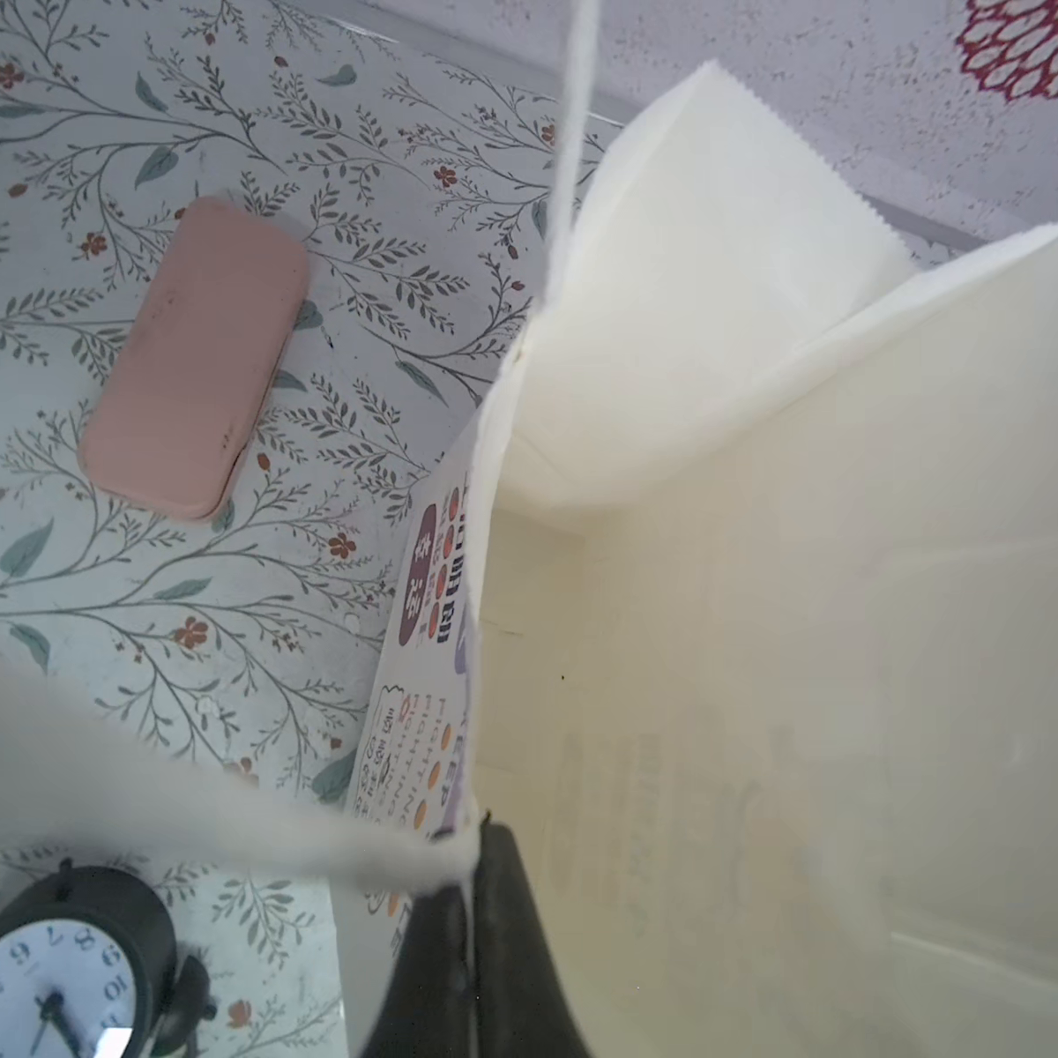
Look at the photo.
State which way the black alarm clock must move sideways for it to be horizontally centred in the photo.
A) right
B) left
A)
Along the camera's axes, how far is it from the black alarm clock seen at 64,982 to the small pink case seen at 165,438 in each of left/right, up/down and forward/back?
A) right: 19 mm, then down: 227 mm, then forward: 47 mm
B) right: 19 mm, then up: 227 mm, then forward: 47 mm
B)
